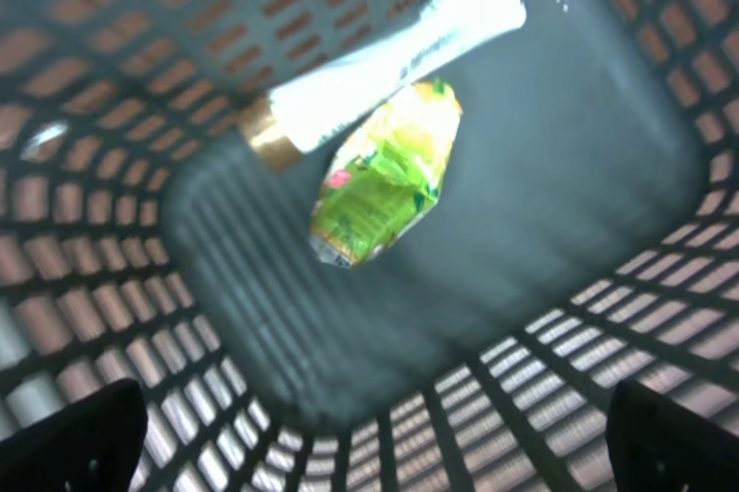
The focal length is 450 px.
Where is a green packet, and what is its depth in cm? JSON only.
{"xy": [383, 179], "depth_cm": 27.0}
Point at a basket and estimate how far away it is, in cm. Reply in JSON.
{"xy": [413, 373], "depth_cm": 32.2}
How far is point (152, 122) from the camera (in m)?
0.257
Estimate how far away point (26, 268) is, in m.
0.204
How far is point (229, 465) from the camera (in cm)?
25.5
